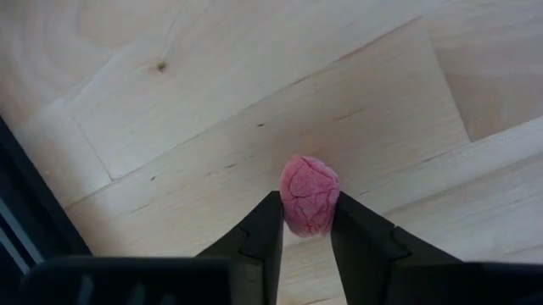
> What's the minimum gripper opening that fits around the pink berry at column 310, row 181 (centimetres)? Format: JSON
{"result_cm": 2.0}
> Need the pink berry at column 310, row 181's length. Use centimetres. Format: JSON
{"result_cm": 2.9}
